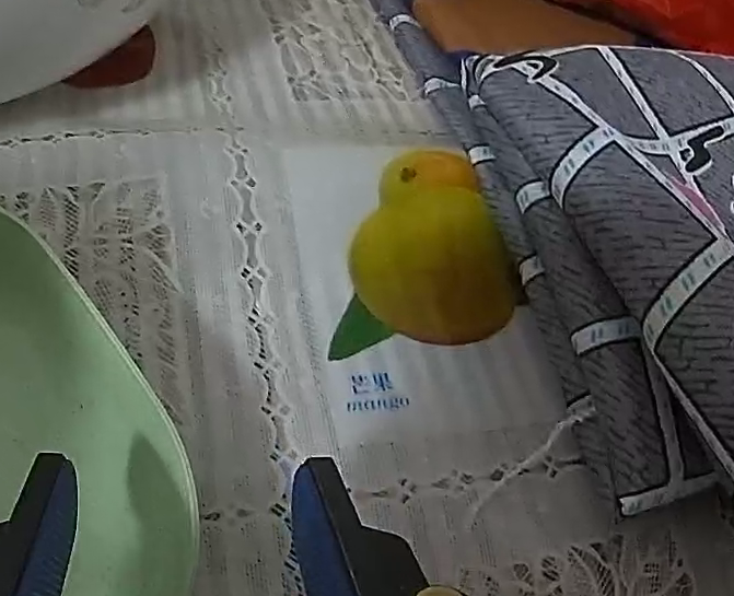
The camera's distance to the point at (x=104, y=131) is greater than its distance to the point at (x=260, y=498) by 51 mm.
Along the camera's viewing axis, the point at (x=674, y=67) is 207 mm out.
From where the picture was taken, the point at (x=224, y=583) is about 138 mm away.
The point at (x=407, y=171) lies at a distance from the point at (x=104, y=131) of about 98 mm.
